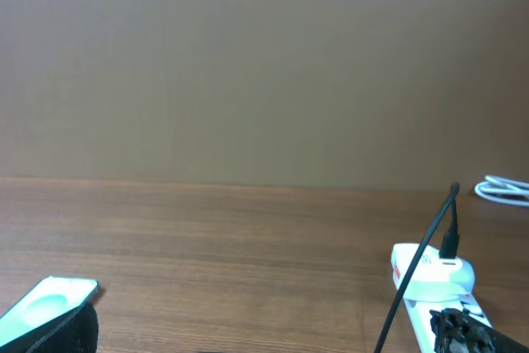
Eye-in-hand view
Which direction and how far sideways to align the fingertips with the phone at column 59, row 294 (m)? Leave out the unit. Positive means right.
-0.220
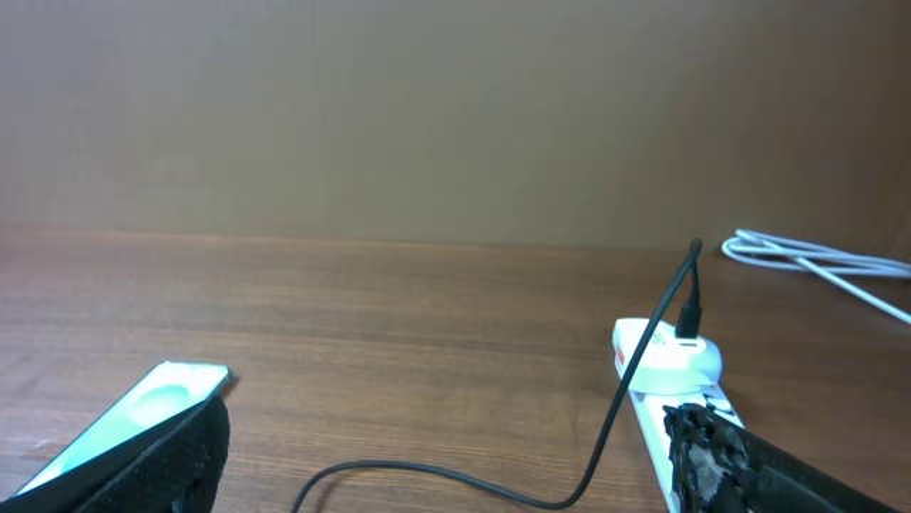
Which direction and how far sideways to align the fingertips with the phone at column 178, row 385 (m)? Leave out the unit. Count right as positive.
-0.220
